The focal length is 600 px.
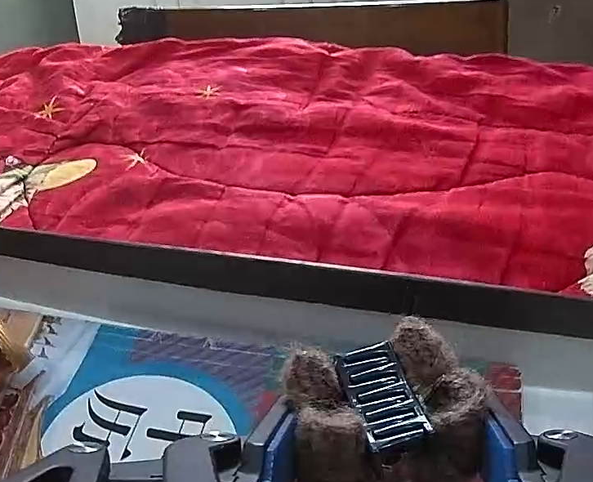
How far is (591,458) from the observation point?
3.17 inches

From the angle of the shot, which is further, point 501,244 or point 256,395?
point 501,244

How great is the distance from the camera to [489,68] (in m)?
0.436

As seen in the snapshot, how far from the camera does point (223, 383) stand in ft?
0.667

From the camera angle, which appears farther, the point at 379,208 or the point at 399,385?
the point at 379,208

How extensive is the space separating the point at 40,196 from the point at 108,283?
0.148 metres

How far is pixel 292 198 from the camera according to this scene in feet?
1.015

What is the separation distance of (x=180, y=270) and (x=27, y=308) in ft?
0.264

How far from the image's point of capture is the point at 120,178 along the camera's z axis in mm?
352

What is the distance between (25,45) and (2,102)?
1769 mm

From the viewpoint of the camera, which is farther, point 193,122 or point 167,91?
point 167,91

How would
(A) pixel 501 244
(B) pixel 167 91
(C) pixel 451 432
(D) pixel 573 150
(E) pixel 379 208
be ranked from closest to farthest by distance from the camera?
(C) pixel 451 432 → (A) pixel 501 244 → (E) pixel 379 208 → (D) pixel 573 150 → (B) pixel 167 91

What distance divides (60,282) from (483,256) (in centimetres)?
18.1

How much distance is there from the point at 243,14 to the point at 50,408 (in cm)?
56.8

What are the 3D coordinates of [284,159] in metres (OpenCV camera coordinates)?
(-0.007, -0.046, 0.345)

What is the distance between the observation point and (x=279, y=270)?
0.207m

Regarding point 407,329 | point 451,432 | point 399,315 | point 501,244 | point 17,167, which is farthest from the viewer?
point 17,167

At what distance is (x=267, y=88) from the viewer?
0.429m

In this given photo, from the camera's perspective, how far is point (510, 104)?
38.1 centimetres

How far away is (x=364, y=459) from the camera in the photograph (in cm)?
11.8

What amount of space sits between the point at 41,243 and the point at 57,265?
0.47 inches

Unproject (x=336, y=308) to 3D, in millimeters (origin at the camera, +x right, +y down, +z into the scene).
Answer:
(13, 22, 203)

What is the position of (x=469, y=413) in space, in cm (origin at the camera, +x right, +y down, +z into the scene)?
(3.5, 3.6, 11.8)
